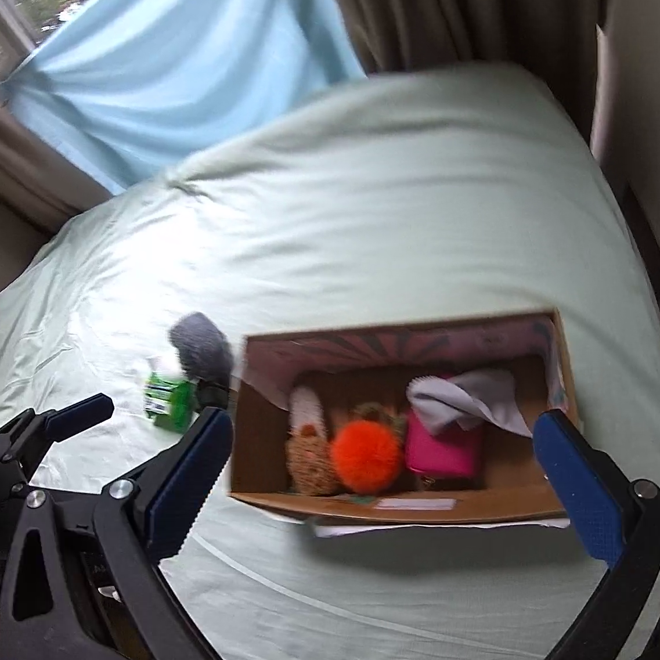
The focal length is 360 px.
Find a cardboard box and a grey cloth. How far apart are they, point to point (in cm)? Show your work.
Cardboard box: pixel (496, 501), depth: about 26.7 cm
Grey cloth: pixel (467, 396), depth: about 30.1 cm
Offset across the image: about 9.4 cm
Depth offset = 30.1 - 26.7 = 3.4 cm
Straight-line distance = sqrt(offset across the image^2 + depth offset^2) = sqrt(9.4^2 + 3.4^2) = 10.0 cm
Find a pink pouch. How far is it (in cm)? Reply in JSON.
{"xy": [442, 450], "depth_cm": 31.3}
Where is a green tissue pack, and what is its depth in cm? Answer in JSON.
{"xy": [167, 399], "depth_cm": 45.0}
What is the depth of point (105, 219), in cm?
85.9
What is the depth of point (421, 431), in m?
0.328
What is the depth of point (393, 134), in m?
0.571
